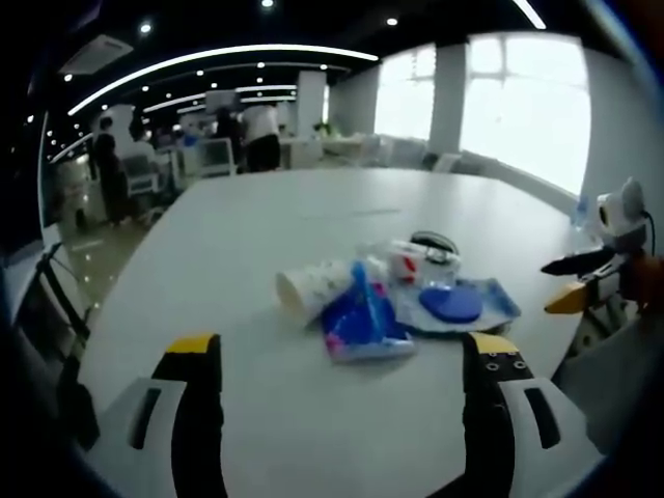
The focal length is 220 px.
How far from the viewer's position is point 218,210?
578 mm

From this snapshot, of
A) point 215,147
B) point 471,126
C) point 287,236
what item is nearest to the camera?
point 287,236

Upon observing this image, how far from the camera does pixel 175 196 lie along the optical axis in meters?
2.566

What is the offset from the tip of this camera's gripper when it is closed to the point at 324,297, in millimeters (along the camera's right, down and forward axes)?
(-16, 11, 123)

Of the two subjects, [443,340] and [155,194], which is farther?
[155,194]

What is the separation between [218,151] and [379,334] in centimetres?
248.0

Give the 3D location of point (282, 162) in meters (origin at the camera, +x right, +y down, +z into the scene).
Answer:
(-0.829, -1.161, 2.927)

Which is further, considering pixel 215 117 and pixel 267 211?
pixel 215 117

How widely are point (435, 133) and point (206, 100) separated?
127.86 inches

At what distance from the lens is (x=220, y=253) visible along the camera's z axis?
1.273 feet

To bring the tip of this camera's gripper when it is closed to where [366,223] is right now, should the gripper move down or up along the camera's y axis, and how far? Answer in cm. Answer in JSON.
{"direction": "up", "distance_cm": 10.0}

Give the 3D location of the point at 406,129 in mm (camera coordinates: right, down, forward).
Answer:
(1142, -2005, 3377)

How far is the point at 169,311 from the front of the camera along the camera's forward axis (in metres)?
0.244

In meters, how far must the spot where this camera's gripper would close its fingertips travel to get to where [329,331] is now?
0.136

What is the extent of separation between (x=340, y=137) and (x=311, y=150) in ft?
2.016

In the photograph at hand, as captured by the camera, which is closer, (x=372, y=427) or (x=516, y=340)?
(x=372, y=427)

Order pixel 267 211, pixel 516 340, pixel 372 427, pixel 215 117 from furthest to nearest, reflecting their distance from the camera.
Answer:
pixel 215 117
pixel 267 211
pixel 516 340
pixel 372 427

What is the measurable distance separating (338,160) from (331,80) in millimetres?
3881

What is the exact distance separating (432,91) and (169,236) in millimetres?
3672

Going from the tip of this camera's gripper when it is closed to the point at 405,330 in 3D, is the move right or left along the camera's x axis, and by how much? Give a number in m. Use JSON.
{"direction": "right", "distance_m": 0.082}

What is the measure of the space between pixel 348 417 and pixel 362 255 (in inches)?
11.24

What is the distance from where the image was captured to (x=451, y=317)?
264 millimetres

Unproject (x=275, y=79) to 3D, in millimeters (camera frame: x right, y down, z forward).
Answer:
(-1827, -4591, 4710)

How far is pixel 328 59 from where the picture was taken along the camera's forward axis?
12.400 feet

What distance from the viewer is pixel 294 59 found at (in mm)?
3597

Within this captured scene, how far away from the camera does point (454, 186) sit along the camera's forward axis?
3.426 feet

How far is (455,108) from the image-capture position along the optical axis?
225.0 centimetres
